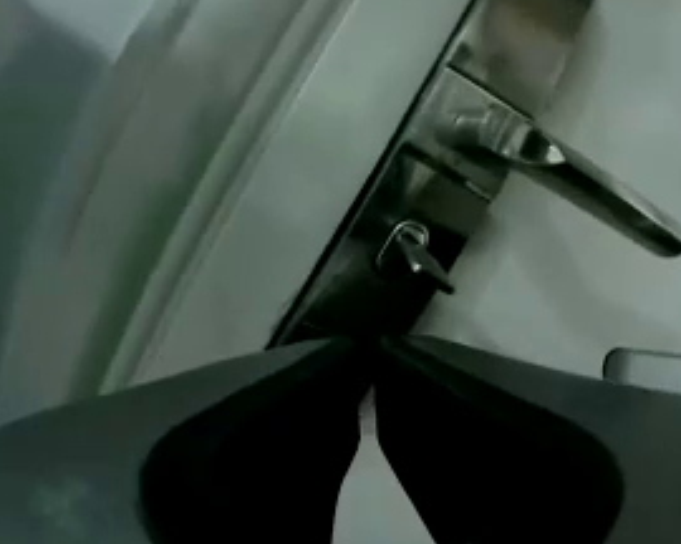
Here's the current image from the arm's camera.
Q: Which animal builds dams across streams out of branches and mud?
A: The beaver
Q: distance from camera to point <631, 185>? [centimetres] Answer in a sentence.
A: The depth is 21.3 centimeters.
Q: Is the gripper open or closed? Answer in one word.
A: Closed
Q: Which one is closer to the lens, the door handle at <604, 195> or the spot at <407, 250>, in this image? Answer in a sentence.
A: That's the door handle.
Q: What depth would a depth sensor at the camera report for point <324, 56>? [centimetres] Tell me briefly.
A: Roughly 18.2 centimeters.
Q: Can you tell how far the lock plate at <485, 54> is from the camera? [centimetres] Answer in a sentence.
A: I'd say 17.2 centimeters.
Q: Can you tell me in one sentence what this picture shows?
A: A dark two-fingered gripper is in front of a pale door with a shiny metal lever handle and a small turn piece below it on a metal plate.
